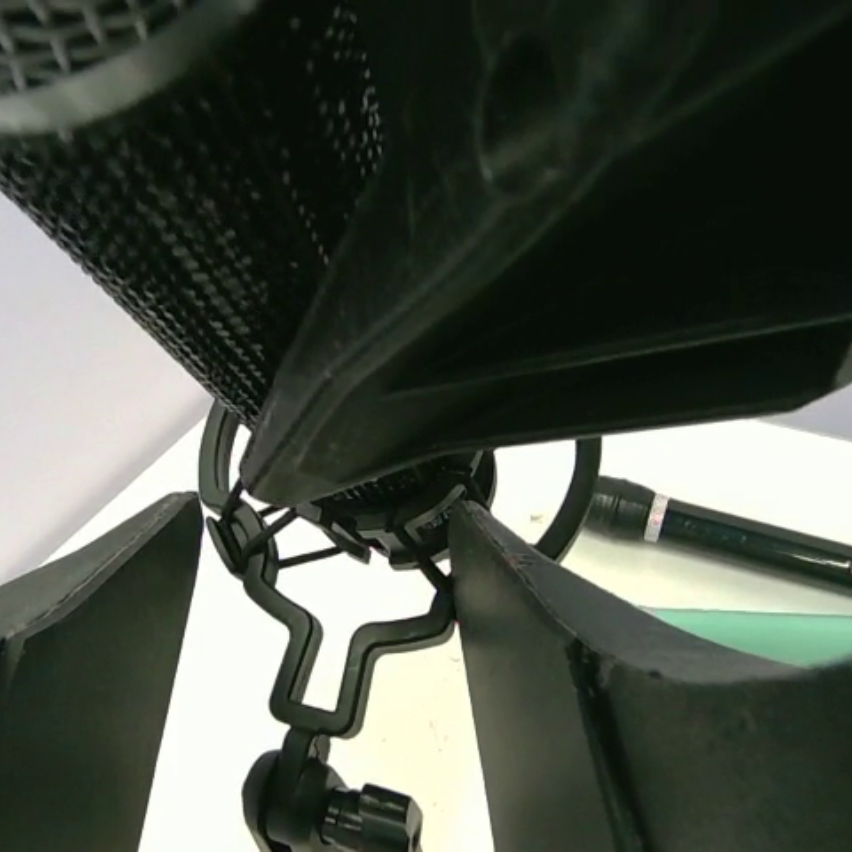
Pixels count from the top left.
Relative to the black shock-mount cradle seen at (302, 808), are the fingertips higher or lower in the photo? higher
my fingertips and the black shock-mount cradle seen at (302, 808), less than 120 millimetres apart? yes
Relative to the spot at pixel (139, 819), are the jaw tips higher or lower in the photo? higher
